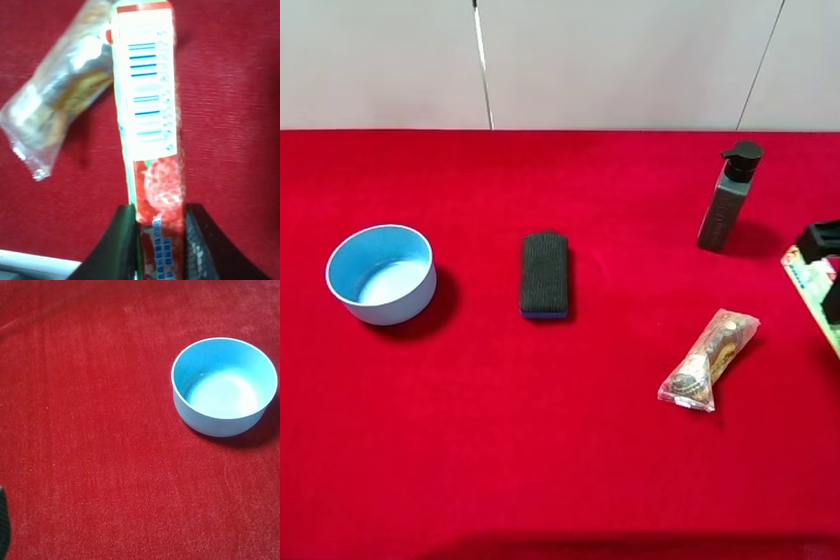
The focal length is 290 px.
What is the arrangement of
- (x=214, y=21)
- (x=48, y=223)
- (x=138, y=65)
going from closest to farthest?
(x=138, y=65) < (x=214, y=21) < (x=48, y=223)

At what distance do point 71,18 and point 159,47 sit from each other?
154 mm

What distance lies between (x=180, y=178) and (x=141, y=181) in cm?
1.2

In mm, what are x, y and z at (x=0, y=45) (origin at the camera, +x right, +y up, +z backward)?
(-105, 71, -222)

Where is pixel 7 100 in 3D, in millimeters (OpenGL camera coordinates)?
(-107, 32, -239)

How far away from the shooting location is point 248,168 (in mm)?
234

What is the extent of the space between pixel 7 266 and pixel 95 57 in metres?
0.25

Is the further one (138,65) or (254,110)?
(254,110)

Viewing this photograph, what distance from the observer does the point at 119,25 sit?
76mm

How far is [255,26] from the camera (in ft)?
0.64

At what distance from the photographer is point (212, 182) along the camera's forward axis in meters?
0.24

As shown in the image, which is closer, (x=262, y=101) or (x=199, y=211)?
(x=199, y=211)

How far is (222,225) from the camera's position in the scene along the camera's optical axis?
0.25 meters

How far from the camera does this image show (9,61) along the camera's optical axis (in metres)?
0.23

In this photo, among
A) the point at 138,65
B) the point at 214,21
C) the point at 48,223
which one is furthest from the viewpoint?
the point at 48,223

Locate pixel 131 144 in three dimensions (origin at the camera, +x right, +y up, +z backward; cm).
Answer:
(-0.2, -0.1, -8.4)

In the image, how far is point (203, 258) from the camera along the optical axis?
0.08m

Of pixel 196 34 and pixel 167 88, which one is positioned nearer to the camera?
pixel 167 88

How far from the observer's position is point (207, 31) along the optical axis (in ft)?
0.65

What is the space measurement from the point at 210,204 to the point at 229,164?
0.04 m

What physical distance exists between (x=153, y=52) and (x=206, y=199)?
192 mm

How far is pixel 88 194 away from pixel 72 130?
2.38 inches

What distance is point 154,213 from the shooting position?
90 mm
